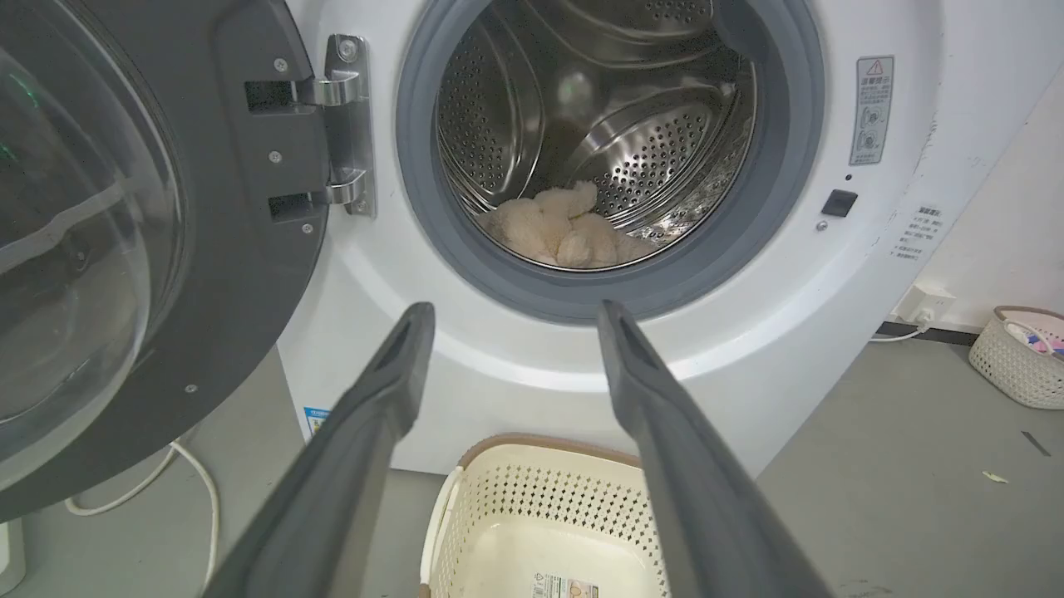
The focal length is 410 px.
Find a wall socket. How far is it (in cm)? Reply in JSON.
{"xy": [928, 297], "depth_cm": 95.8}
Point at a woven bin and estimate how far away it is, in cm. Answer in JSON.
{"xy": [541, 524], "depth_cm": 54.2}
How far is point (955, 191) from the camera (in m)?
0.30
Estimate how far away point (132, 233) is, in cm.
18.3
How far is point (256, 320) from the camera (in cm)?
31.4
